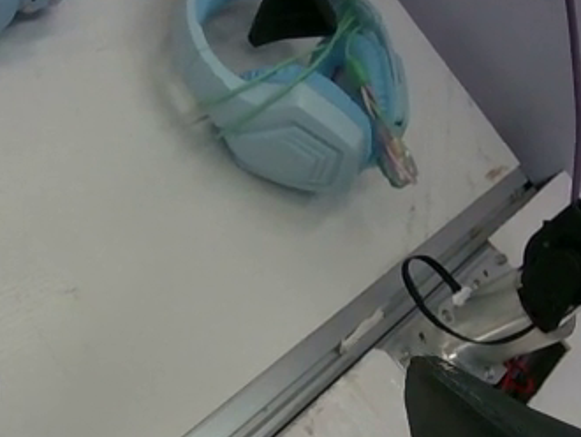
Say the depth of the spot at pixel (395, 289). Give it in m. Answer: The depth is 0.588 metres.
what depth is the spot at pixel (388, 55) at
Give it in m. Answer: The spot at pixel (388, 55) sits about 0.571 metres away.
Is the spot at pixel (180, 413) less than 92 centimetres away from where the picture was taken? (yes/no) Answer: yes
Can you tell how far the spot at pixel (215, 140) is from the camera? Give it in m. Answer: Somewhere near 0.554 metres.
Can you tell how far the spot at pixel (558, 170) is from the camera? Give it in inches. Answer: Close to 32.1 inches.
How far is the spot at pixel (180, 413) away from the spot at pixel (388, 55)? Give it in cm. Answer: Best guess: 32.5 centimetres.
